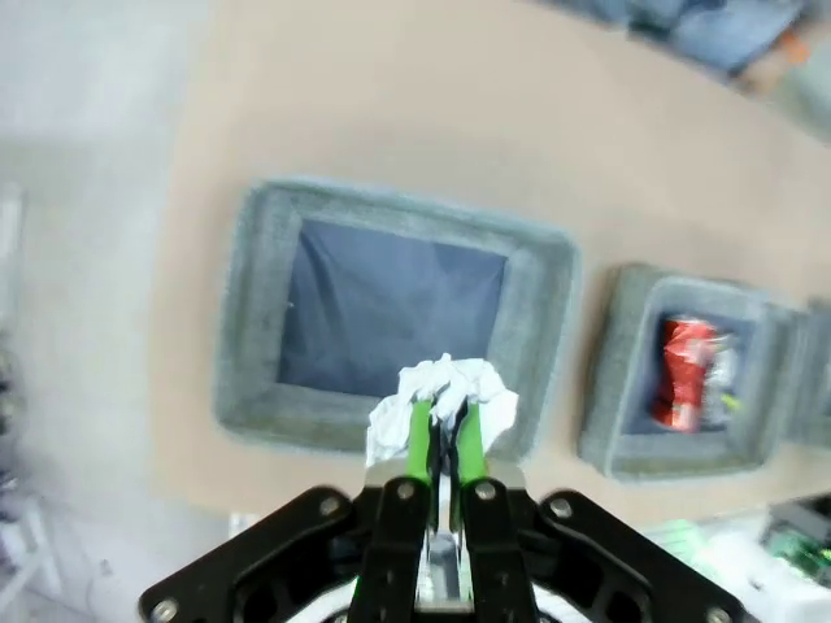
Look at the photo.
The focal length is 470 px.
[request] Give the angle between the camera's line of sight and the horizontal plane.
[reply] 80 deg
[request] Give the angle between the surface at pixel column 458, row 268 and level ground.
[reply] 3 deg
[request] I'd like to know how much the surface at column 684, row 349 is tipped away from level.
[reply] 14 deg
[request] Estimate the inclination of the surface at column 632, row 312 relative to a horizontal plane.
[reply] 87 deg
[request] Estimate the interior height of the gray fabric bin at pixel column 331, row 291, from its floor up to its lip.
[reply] 7.9 centimetres
